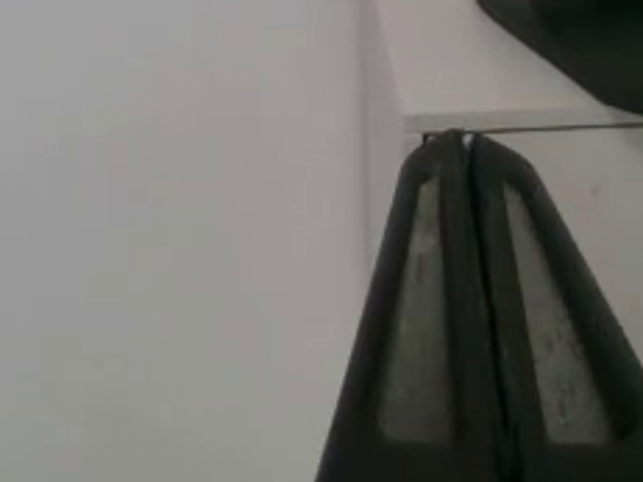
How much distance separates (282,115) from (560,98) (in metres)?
0.287

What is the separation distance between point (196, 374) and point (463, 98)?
1.423 ft

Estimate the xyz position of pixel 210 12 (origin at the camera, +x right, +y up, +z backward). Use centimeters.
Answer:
(-7.0, 14.5, -57.5)

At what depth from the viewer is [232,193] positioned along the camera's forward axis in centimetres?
64.3

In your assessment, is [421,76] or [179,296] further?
[179,296]

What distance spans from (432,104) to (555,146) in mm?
53

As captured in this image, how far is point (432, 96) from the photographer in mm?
358

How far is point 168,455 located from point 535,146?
51.6cm

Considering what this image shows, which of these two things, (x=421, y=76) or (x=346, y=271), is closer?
(x=421, y=76)

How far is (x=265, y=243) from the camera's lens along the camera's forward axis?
667 millimetres

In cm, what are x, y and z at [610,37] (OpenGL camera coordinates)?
(12.4, 8.8, -38.0)

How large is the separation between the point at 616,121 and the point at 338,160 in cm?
29.8

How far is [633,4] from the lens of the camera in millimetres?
410

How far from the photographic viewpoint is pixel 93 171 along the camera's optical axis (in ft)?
2.068

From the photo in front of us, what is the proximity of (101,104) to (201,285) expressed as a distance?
156 millimetres

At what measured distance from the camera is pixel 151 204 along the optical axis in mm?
646

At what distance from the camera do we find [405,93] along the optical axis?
14.24 inches

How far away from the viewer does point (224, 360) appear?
0.722 m

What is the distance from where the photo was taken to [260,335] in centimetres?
71.0

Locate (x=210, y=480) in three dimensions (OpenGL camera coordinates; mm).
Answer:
(-94, -204, -793)
